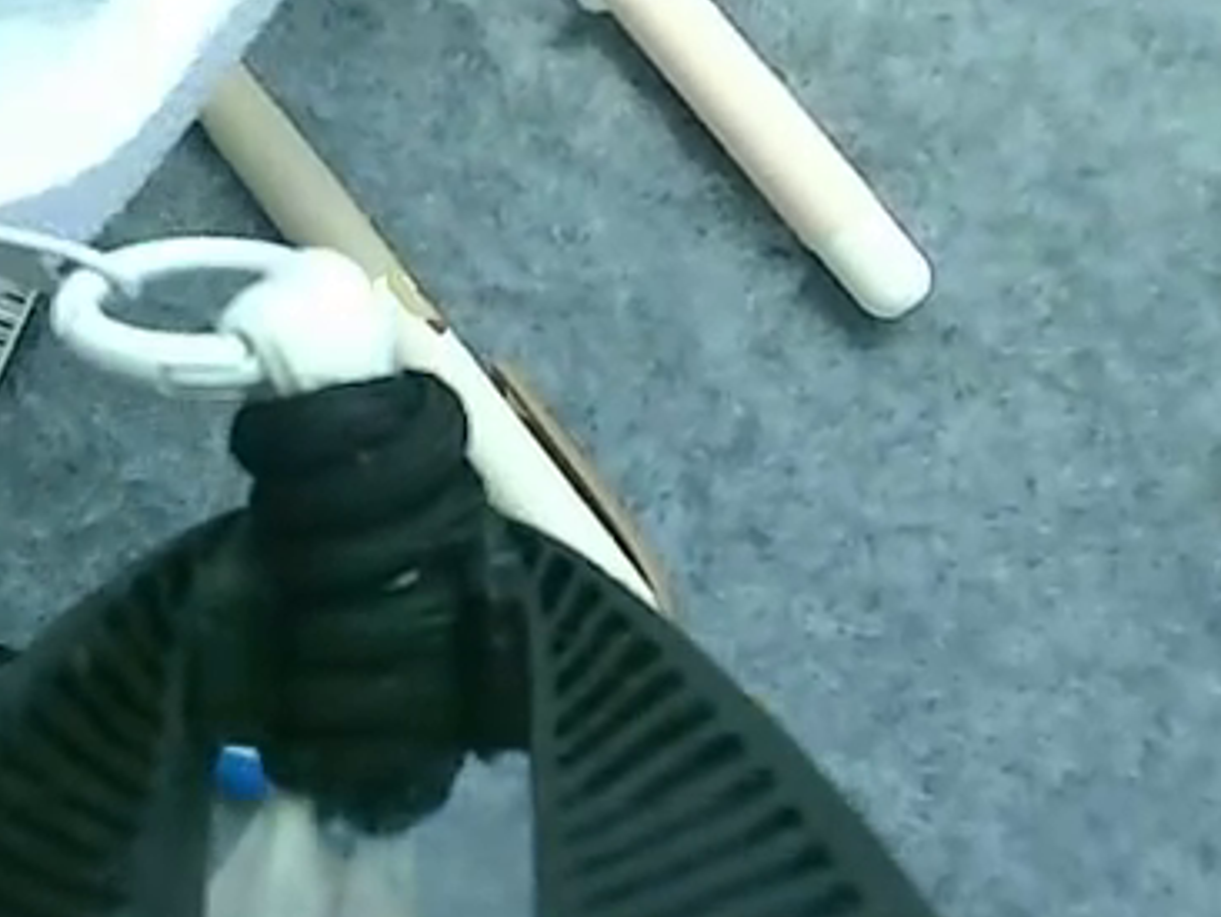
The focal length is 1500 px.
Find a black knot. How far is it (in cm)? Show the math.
Pixel: (368, 515)
Edges: (271, 615), (471, 596)
Span in pixels = sqrt((471 - 271)^2 + (615 - 596)^2) = 201 px
Physical span ≈ 1.5 cm
Distance from the camera = focal length * physical span / span in pixels = 1500 * 1.5 / 201 = 11.2 cm
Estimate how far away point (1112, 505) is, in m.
0.218
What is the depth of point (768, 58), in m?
0.226
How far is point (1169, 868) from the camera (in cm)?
21.2
